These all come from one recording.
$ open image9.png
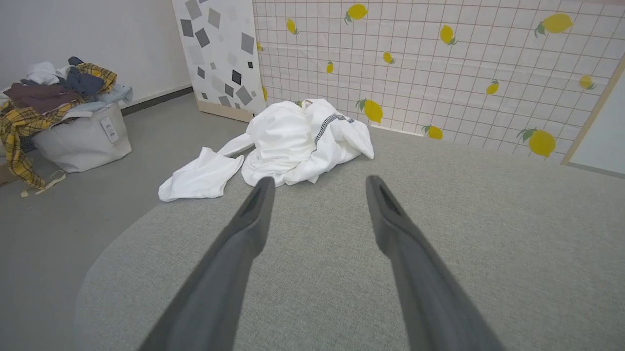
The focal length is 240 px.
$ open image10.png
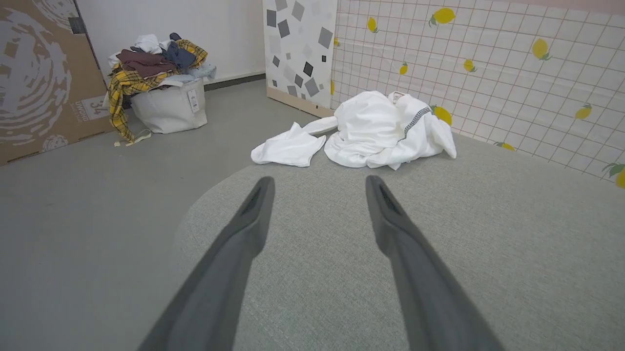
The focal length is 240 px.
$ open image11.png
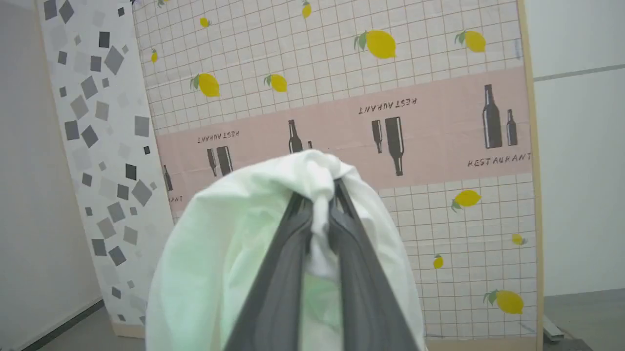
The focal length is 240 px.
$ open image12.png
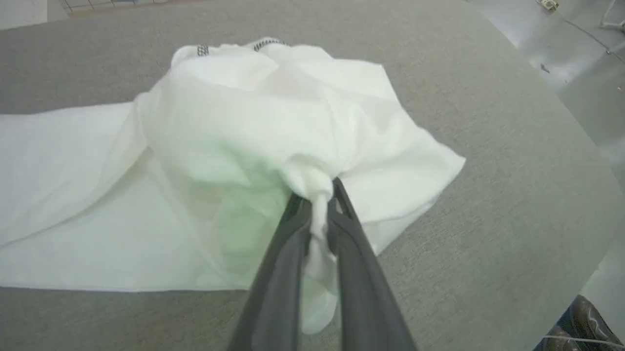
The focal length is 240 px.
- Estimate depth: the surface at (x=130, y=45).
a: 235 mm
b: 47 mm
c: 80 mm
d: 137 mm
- a
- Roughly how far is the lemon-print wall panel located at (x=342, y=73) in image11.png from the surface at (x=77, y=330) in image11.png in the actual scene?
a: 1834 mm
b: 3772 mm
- a
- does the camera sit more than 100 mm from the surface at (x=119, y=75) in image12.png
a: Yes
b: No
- a
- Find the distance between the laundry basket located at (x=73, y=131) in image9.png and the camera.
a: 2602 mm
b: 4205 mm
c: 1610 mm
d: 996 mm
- d
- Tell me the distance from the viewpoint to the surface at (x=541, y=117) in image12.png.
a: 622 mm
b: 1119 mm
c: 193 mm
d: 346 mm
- d
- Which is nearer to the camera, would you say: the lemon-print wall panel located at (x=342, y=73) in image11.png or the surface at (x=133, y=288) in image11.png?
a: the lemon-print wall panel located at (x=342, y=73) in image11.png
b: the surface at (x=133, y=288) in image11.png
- a
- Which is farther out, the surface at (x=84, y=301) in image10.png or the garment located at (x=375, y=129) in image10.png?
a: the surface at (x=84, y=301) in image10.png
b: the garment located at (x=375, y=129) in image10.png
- a
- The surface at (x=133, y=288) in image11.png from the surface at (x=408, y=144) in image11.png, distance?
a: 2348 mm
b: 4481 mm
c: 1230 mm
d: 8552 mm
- c
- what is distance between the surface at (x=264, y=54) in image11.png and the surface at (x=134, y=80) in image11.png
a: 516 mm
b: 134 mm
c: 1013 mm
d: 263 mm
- a
